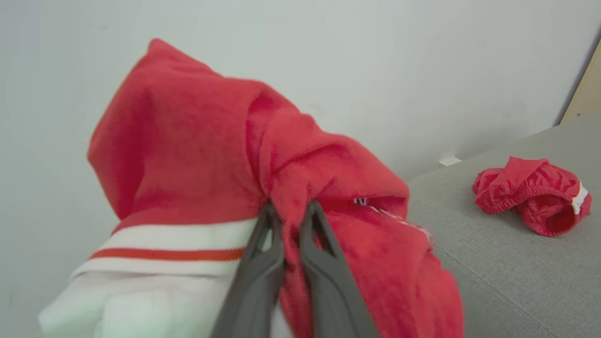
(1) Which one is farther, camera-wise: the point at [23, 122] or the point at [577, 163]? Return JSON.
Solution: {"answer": "point at [577, 163]"}
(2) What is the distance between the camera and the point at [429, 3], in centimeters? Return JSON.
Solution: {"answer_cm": 78.1}
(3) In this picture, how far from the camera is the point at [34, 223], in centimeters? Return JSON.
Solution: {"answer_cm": 50.4}
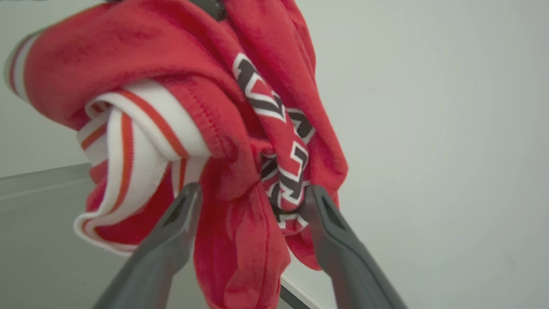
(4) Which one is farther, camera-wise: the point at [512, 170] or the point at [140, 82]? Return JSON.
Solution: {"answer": "point at [512, 170]"}
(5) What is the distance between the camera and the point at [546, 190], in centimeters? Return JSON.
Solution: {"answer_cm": 44.7}
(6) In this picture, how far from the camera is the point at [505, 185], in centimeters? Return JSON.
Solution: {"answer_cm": 47.8}
